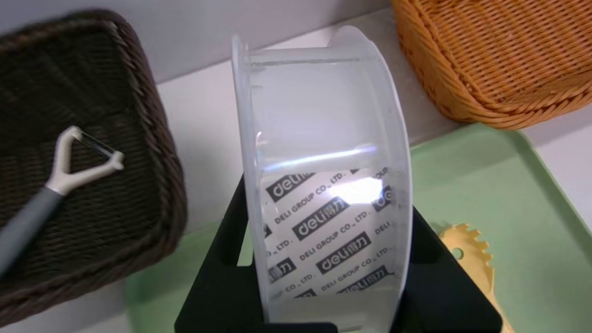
Please give distance of the spot at pixel column 453, row 210 from the spot at pixel column 398, row 36. Measure in cm. Answer: 17.9 centimetres
I want to know how far the spot at pixel column 453, row 210 is from the camera. Measure in cm. Answer: 29.5 centimetres
Range to the spot at pixel column 296, row 13 (cm)? Answer: 33.8 centimetres
What's the camera depth reading for the peeler located at column 49, row 194 (cm)? Answer: 27.6 centimetres
How far is the spot at pixel column 39, row 170 from me, looking through this camera (cm)? Answer: 30.5 centimetres
20 centimetres — is the orange basket located at column 499, row 56 closer than that to the camera? (Y/N) Answer: N
